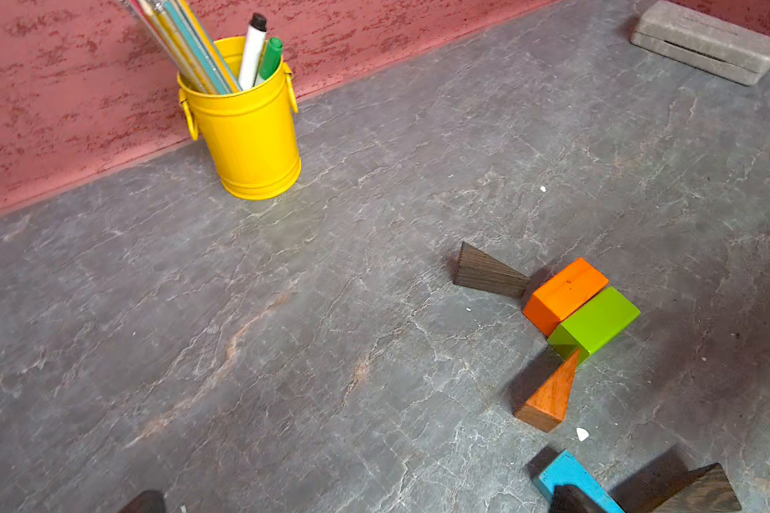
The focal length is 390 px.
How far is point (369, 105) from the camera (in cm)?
50.8
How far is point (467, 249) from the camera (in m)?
0.344
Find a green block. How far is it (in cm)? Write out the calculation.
Location: (596, 323)
Edges: (559, 353), (627, 299)
Span in the image = √((627 − 559)² + (353 − 299)²) = 87 px
Actual span ≈ 6.8 cm
Distance from the camera = focal length × actual span / span in the image = 390 × 6.8 / 87 = 30.5 cm
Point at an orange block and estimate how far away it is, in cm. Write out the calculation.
Location: (577, 284)
Edges: (532, 321), (594, 268)
Span in the image = √((594 − 532)² + (321 − 268)²) = 82 px
Actual span ≈ 6.7 cm
Distance from the camera = focal length × actual span / span in the image = 390 × 6.7 / 82 = 31.9 cm
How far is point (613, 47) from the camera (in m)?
0.562
